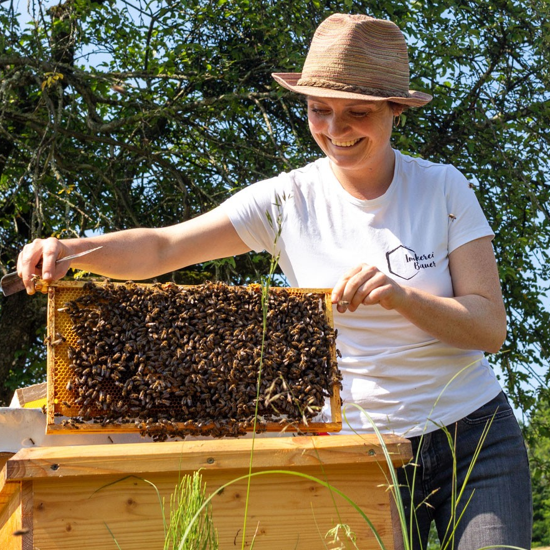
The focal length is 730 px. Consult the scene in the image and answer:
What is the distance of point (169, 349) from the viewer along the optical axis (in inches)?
99.9

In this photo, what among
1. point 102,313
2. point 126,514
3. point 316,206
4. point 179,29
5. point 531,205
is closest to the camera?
point 126,514

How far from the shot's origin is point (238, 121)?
817 centimetres

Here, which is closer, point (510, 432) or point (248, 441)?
point (248, 441)

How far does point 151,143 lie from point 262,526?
669cm

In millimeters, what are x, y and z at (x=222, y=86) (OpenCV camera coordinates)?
(-605, -2173, 8461)

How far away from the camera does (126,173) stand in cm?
858

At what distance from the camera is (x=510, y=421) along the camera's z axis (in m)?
2.81

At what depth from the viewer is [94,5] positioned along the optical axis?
25.7 feet

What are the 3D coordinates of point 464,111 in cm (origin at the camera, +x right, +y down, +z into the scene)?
(196, -168, 755)

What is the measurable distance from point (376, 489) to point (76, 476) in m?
0.91

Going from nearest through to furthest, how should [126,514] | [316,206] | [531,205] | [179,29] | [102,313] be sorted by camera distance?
[126,514]
[102,313]
[316,206]
[531,205]
[179,29]

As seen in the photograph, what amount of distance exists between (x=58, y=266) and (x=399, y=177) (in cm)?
145

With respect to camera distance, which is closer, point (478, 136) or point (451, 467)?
point (451, 467)

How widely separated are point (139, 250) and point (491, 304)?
1.39 m

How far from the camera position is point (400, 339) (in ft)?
9.33

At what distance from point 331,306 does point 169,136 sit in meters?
6.40

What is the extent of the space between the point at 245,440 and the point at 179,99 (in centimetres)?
672

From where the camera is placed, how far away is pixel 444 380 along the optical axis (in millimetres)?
2805

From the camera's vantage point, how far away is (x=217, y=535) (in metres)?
2.07

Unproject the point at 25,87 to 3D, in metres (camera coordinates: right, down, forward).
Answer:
(-3.11, -2.34, 9.12)

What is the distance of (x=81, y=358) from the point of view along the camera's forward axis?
8.01ft

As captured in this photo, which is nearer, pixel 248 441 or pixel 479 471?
pixel 248 441
